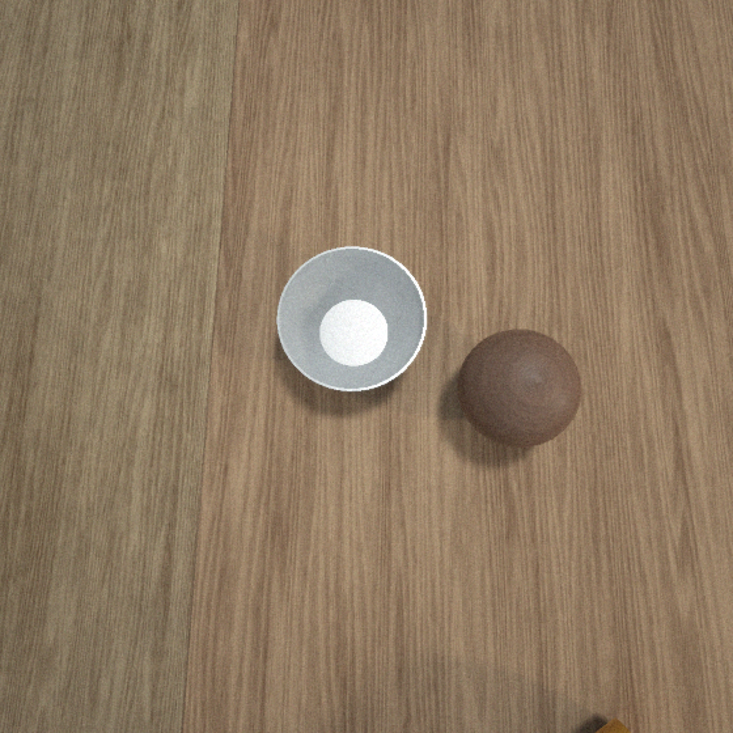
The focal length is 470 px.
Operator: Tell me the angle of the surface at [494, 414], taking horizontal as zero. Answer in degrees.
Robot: 51°
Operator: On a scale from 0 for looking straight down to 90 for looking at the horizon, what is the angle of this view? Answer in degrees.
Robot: 10°
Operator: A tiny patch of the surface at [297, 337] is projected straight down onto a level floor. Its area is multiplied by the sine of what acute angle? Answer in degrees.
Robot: 31°
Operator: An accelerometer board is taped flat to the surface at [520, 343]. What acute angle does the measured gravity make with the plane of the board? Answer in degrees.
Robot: 50°
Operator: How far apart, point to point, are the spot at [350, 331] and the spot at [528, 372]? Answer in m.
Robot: 0.117 metres
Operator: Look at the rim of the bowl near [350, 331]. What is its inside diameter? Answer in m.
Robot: 0.083 metres
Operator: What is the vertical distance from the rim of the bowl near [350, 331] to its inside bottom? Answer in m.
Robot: 0.036 metres
